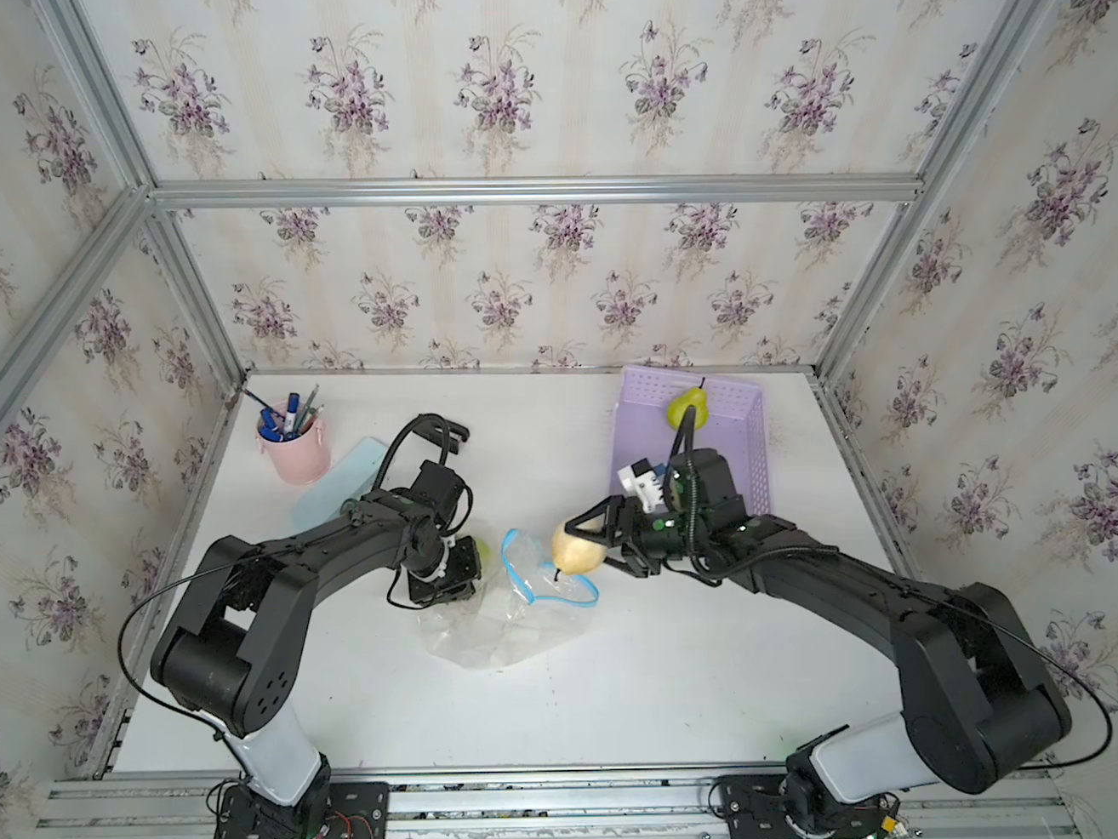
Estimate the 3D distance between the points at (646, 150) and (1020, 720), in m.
0.830
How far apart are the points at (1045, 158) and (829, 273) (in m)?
0.344
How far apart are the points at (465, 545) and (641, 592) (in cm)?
24.4
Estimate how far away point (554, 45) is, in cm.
84.2
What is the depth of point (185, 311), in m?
1.102
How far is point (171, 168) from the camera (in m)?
0.938
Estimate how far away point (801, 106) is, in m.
0.905
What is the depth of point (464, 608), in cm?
83.0
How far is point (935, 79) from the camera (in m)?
0.871
